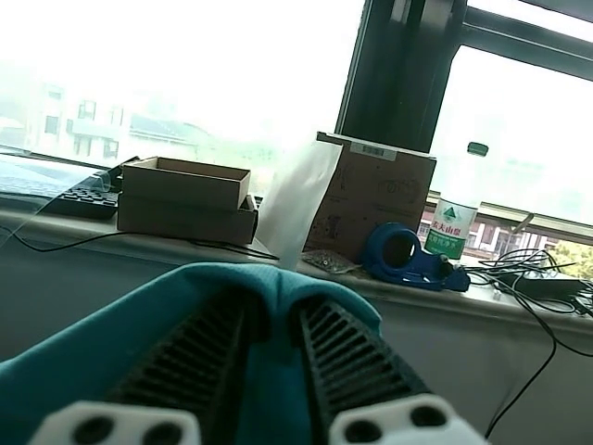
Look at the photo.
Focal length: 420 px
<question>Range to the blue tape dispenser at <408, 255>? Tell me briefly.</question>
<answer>Maybe 580 mm.</answer>
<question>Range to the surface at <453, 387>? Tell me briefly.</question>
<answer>Maybe 580 mm.</answer>
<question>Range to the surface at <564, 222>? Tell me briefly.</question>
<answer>Maybe 853 mm.</answer>
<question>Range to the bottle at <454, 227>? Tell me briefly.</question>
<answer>Maybe 601 mm.</answer>
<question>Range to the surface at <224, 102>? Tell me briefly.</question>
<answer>Maybe 759 mm.</answer>
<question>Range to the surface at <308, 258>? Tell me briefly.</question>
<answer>Maybe 558 mm.</answer>
